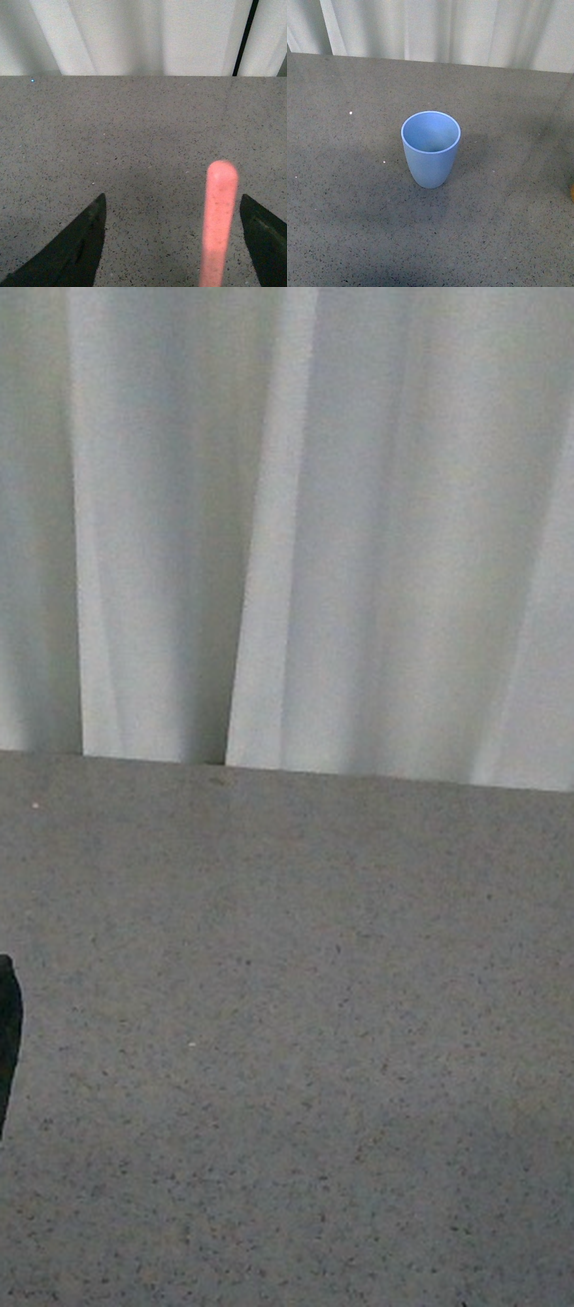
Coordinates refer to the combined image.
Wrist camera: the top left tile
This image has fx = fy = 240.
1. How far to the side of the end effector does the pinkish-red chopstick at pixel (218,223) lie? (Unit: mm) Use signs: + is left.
-10
